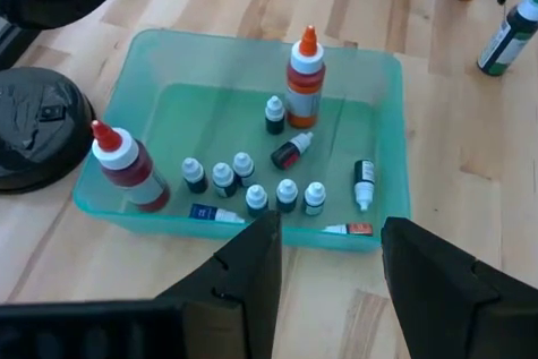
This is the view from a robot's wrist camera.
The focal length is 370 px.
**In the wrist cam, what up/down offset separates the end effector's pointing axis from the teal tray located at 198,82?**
0.004 metres up

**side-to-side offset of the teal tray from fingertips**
0.126 metres left

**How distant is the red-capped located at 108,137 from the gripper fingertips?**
about 0.197 metres

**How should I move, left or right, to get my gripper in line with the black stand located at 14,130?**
left

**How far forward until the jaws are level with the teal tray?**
about 0.311 metres

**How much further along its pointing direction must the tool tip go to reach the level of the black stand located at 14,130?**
about 0.226 metres

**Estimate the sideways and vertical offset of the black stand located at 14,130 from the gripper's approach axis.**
0.276 metres left; 0.029 metres down

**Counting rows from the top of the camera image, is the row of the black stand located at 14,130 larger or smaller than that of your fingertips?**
smaller

